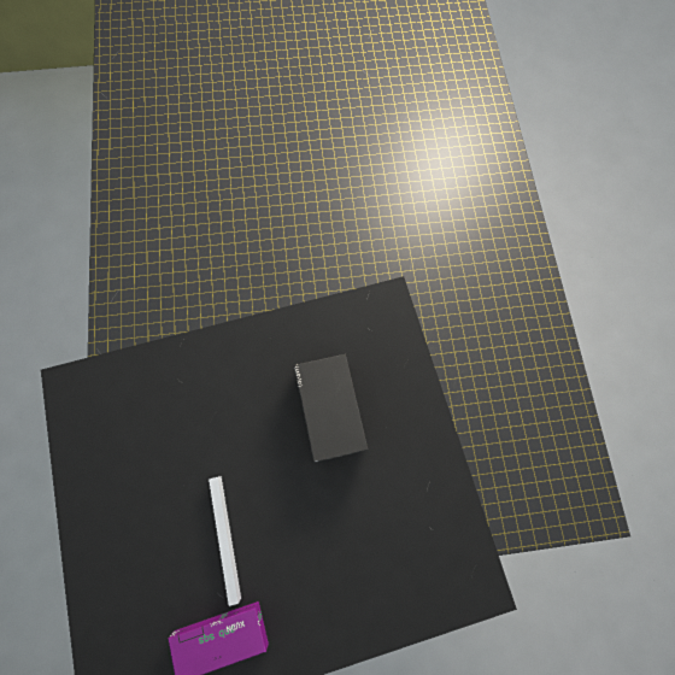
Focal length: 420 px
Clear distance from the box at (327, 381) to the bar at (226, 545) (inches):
3.8
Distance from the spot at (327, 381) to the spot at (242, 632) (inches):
9.2
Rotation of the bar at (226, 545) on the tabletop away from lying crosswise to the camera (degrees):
77
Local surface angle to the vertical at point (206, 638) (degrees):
90
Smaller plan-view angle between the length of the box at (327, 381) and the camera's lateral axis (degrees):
77
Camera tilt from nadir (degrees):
14
